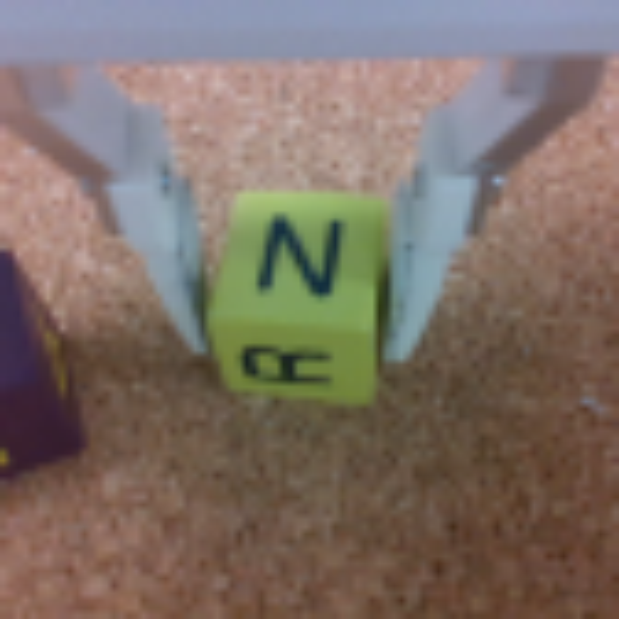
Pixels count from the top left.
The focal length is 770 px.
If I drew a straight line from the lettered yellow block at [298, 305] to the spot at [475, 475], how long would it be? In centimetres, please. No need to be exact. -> I'd say 5 centimetres.
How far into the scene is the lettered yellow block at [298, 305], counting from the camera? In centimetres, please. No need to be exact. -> Depth: 16 centimetres.
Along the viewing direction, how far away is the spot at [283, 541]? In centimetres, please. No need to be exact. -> It's about 16 centimetres away.
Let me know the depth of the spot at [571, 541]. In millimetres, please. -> About 160 millimetres from the camera.
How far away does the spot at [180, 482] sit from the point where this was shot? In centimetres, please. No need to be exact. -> Estimated at 17 centimetres.
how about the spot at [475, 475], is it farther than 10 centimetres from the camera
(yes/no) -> yes
